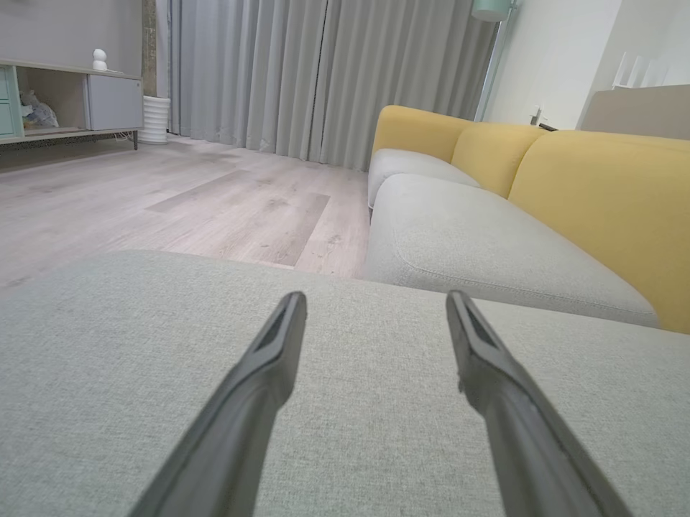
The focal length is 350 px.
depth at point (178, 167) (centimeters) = 238
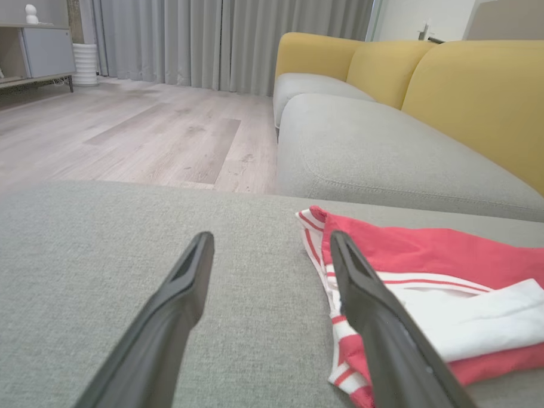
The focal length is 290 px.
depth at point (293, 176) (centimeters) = 64
